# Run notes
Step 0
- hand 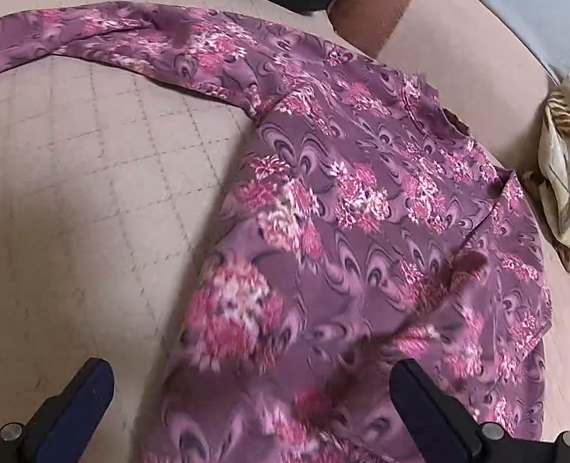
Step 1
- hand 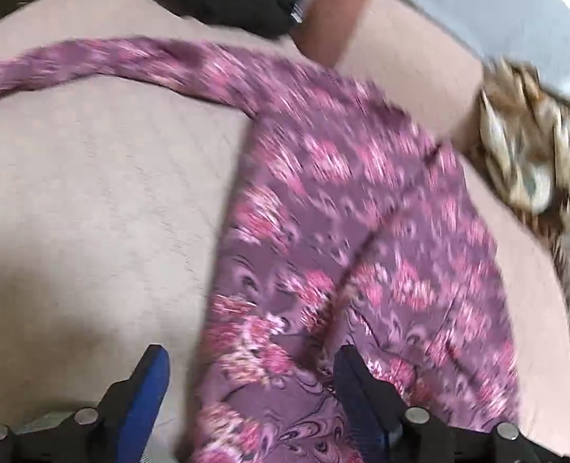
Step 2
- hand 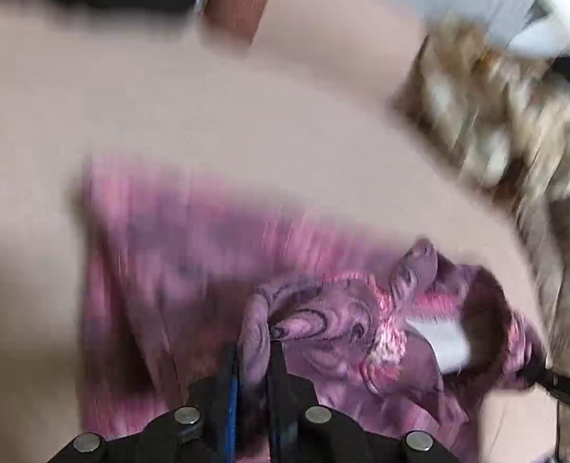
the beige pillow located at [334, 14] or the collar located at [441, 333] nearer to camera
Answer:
The collar.
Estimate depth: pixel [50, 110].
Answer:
Approximately 24.4 cm.
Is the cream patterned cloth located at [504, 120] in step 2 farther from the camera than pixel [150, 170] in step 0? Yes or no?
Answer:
Yes.
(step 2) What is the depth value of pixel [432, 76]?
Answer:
Approximately 54.9 cm.
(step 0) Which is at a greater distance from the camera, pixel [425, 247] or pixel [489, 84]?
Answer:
Pixel [489, 84].
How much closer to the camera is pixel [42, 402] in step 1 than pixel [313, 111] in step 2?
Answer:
31.2 cm.
